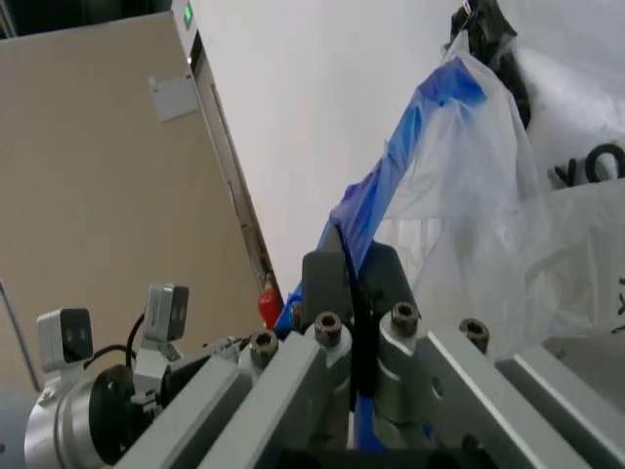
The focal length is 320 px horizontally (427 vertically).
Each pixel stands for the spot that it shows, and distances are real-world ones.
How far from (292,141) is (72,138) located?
72.16 inches

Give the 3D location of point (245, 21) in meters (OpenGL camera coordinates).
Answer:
(-0.152, 0.392, -0.764)

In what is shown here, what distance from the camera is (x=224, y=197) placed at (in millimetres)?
2286

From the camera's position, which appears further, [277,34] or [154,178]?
[154,178]

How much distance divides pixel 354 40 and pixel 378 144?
0.137m

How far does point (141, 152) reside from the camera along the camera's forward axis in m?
2.060

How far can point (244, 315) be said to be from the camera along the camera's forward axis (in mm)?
2294

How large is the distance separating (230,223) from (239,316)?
1.661 ft

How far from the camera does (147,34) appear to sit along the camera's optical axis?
2.137 meters

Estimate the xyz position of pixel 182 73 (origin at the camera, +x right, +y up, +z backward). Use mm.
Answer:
(-887, 861, -2211)

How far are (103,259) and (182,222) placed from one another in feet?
1.614

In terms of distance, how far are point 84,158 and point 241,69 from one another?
1613 millimetres

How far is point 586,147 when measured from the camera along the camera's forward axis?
0.302 metres

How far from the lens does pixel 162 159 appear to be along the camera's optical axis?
6.939 feet

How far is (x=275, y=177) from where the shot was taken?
851 millimetres

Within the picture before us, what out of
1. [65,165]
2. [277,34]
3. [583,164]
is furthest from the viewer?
[65,165]

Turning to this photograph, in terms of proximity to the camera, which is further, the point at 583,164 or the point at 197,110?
the point at 197,110

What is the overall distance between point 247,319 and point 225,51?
166.7 cm

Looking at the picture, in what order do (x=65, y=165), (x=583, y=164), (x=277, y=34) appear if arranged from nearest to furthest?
(x=583, y=164) < (x=277, y=34) < (x=65, y=165)

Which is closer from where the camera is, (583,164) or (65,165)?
(583,164)

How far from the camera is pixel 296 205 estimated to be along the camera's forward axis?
812 mm

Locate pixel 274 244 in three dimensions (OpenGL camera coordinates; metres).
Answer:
(-0.101, -0.017, -0.957)

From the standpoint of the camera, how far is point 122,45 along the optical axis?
2064mm
